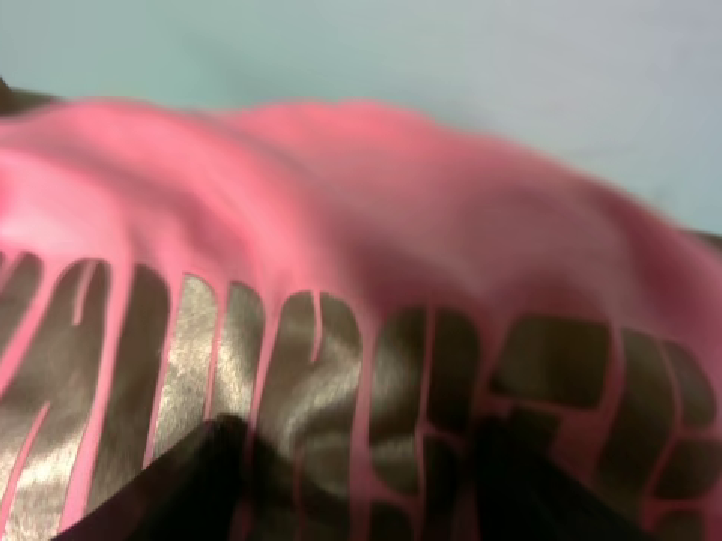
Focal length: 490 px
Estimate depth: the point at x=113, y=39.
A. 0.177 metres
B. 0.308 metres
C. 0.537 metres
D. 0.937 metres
B.
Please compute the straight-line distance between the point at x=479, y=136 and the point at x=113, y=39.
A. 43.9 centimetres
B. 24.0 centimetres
B.
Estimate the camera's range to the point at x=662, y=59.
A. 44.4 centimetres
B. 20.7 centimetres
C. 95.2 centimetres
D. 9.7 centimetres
B.
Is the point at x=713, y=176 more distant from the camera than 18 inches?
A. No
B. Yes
A.
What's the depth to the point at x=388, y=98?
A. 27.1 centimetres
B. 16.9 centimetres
A.
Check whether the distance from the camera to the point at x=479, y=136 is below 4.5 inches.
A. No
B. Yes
A.
